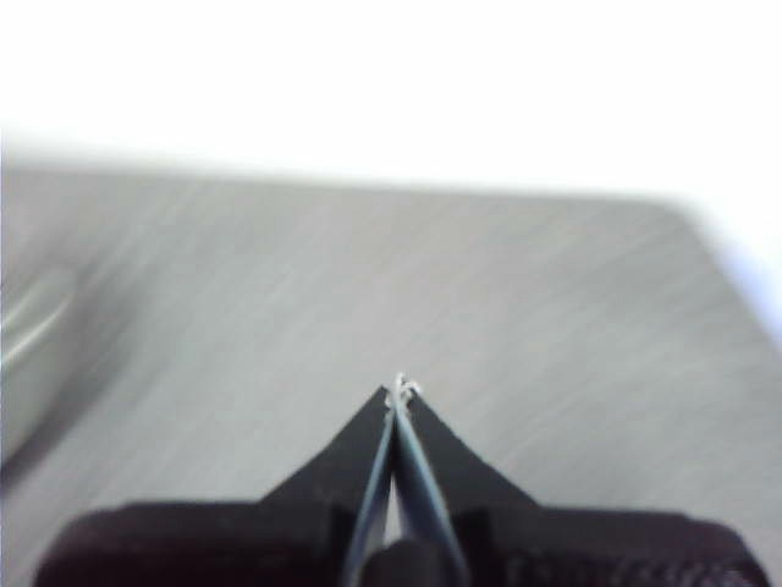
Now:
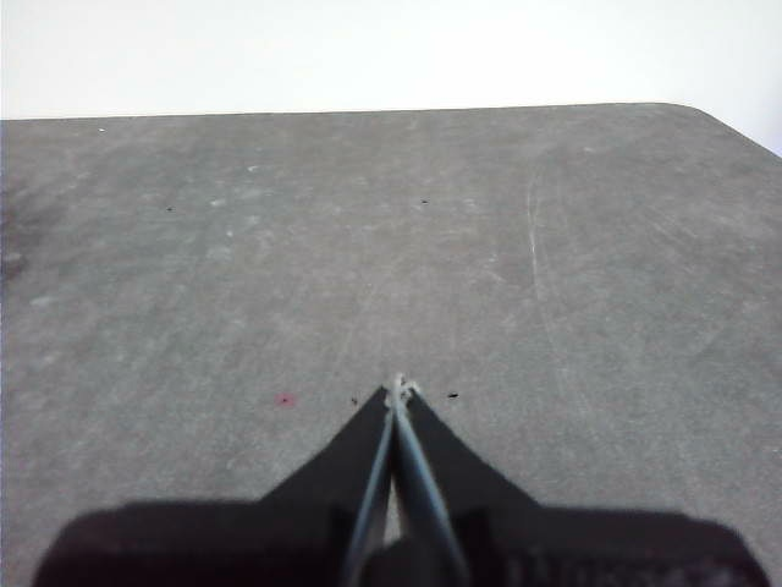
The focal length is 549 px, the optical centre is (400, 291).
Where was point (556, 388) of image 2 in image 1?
hidden
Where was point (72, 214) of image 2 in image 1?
[160, 294]
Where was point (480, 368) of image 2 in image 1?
hidden
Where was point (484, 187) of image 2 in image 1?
[503, 297]
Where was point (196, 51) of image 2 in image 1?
[260, 117]
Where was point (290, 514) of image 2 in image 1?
on the gripper
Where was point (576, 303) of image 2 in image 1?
[563, 447]
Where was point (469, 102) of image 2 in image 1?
[499, 180]
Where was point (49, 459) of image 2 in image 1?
hidden
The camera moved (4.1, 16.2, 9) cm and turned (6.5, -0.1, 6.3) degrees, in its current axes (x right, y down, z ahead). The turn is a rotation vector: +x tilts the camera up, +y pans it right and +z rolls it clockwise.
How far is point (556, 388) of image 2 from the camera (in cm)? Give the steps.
Match in image 1: hidden, so can't triangulate
Depth ≈ 30.0 cm
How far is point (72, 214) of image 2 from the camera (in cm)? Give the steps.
Match in image 1: (160, 294)
Lens distortion: small
Corrected for the turn = (160, 294) rotated by (-6.5, 0.1, -6.3) degrees = (164, 383)
Disparity in y = 383 - 214 = 169 px
Pixels from centre = 383 - 291 = 92 px
Depth = (focal length × move down - pixels from centre × move ahead) / disparity = (549 × 16.2 - 92 × 9) / 169 = (8893.8 - 828) / 169 = 8065.8 / 169 = 47.7 cm
